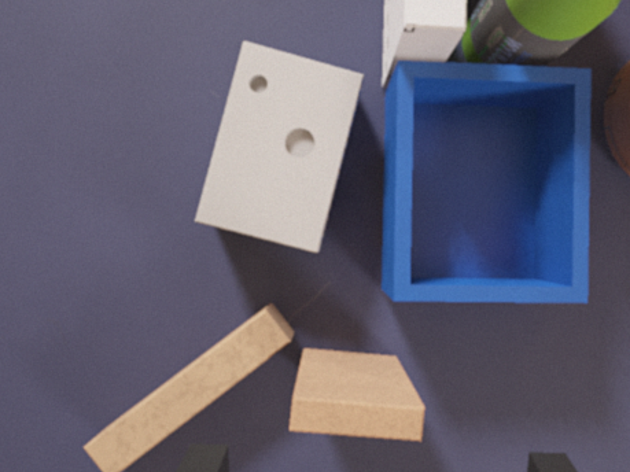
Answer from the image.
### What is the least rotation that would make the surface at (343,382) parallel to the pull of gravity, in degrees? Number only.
0

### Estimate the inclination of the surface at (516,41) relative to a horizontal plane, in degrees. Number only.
90

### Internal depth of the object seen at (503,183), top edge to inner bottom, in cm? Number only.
3.8

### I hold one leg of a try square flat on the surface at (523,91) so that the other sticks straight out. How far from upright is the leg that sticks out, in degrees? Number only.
90

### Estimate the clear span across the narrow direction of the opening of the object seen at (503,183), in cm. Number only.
6.7

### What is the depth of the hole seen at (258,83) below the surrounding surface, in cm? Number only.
0.3

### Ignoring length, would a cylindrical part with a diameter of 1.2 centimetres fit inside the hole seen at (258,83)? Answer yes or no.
no

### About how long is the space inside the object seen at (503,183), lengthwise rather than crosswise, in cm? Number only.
8.3

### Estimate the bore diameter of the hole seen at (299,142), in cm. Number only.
1.2

